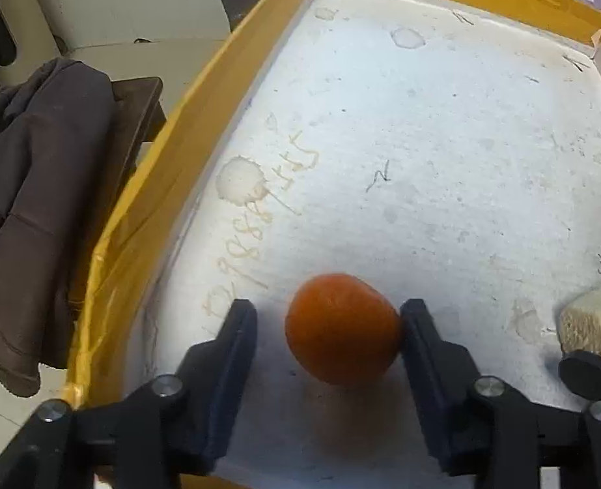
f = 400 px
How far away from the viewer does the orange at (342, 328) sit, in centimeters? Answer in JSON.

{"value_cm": 10.4}

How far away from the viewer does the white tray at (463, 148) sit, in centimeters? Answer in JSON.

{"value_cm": 17.6}

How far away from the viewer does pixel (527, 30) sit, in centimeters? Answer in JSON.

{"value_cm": 23.1}

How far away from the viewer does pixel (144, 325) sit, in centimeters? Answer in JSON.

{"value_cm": 13.1}

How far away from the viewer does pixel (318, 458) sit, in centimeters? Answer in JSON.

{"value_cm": 11.6}

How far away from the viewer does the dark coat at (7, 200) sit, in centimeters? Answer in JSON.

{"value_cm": 43.1}

